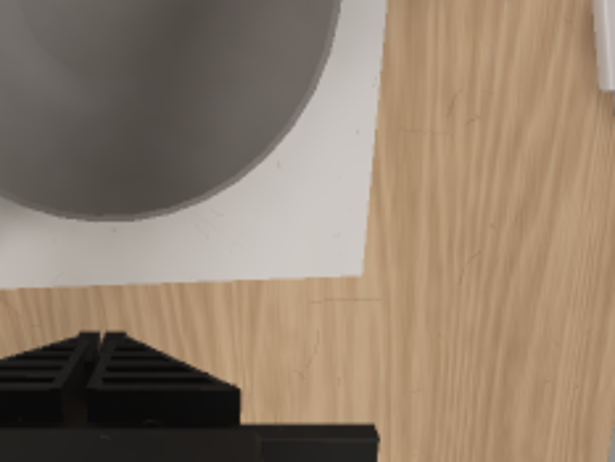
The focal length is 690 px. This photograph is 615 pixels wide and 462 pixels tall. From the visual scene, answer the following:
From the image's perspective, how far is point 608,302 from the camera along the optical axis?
0.420 metres

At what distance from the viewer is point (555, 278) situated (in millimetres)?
408

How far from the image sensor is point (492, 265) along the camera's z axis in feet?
1.301

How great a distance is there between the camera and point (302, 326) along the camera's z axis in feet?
1.270

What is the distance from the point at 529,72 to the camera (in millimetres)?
361

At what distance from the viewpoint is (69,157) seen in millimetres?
303

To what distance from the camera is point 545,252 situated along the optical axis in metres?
0.400

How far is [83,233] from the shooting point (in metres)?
0.341
